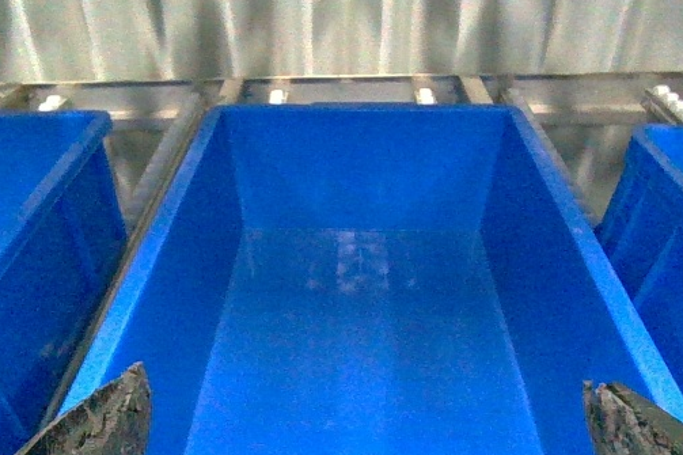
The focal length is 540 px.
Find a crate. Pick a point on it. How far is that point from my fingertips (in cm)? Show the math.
Where the fingertips would meet: at (365, 395), depth ≈ 10.0 cm
Crate: at (370, 303), depth ≈ 63.4 cm
Ahead = object depth - fingertip depth = 63.4 - 10.0 = 53.4 cm
Right of the fingertips ≈ 4.7 cm
Down from the fingertips ≈ 1.2 cm
Total distance = √(ahead² + right² + down²) = √(53.4² + 4.7² + 1.2²) = 53.6 cm
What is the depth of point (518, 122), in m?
0.620
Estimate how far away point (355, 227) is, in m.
0.742
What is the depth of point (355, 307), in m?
0.628
